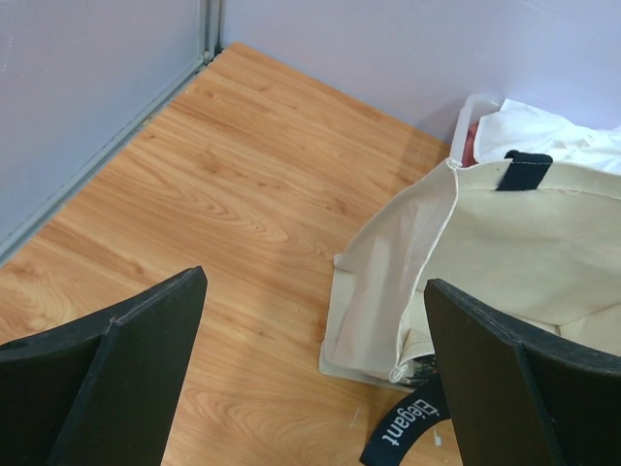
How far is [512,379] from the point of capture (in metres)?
0.082

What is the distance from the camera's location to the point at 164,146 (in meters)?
0.502

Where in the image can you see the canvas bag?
(529, 248)

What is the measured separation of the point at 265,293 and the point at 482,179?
0.262 m

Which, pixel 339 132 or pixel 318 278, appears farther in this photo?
pixel 339 132

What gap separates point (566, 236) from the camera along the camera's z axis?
36.7 centimetres

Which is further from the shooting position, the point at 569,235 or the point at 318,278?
the point at 318,278

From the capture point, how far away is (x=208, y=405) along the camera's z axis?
357 millimetres

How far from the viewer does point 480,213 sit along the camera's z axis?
12.43 inches

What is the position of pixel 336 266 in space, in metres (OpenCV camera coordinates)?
(0.024, 0.036, 0.463)

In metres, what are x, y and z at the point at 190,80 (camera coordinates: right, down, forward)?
(-0.209, -0.260, 0.625)

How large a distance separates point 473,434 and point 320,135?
0.535 metres

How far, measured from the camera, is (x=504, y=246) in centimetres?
38.9

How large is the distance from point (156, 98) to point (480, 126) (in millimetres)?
481

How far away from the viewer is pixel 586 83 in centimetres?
52.8

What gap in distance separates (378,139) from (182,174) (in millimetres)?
317

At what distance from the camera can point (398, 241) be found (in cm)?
30.6

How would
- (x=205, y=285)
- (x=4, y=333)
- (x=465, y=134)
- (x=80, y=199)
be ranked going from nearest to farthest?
(x=205, y=285) < (x=4, y=333) < (x=80, y=199) < (x=465, y=134)
